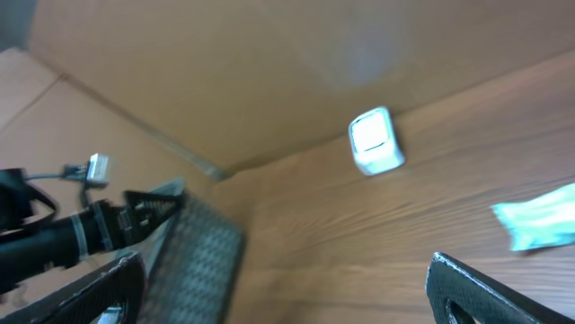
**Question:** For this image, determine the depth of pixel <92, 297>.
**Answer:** approx. 7.0 cm

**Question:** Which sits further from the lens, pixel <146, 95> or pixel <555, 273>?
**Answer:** pixel <146, 95>

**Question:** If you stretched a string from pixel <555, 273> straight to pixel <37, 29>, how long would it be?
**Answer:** approx. 121.8 cm

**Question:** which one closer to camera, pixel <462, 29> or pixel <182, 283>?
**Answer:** pixel <462, 29>

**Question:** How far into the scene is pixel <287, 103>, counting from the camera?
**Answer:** approx. 80.6 cm

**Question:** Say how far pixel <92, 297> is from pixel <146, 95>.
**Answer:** approx. 95.7 cm

